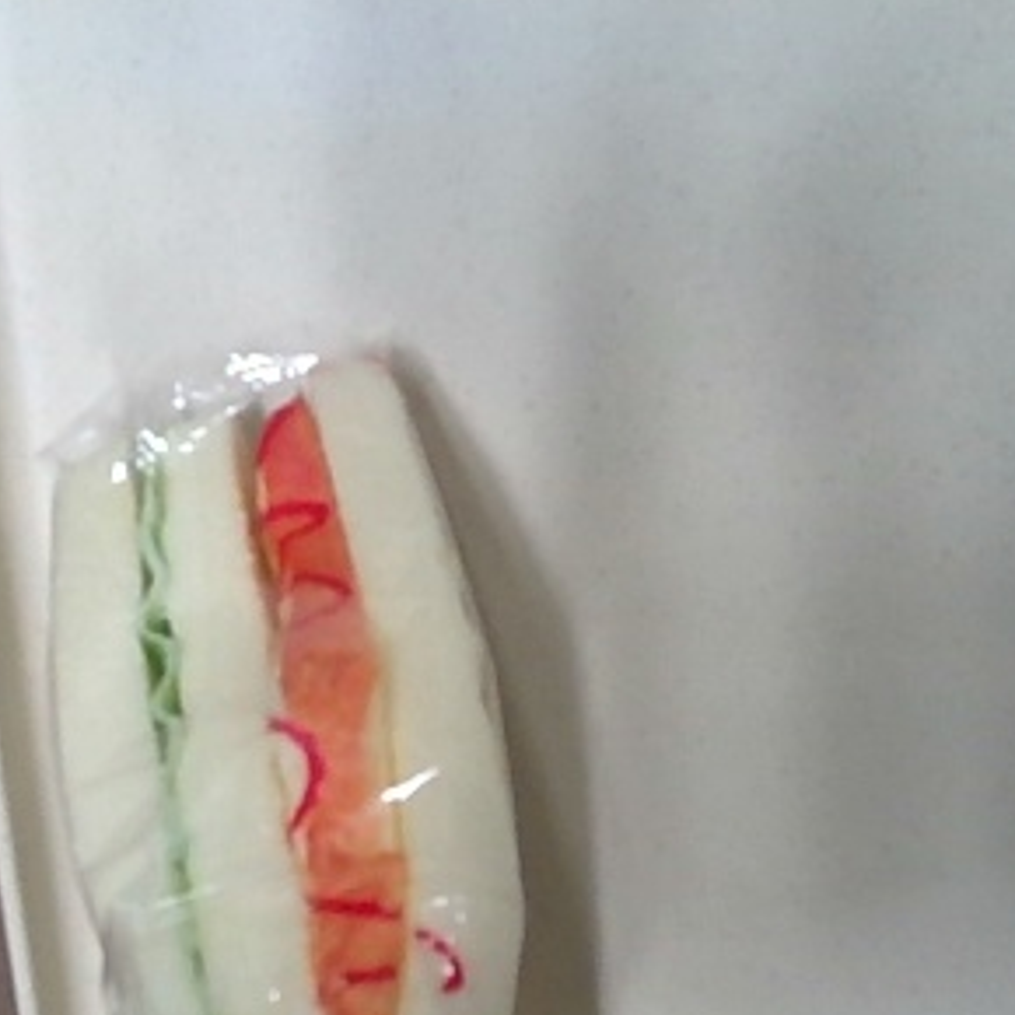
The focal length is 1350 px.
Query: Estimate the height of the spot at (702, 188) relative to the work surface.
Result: It's 0.0 centimetres up.
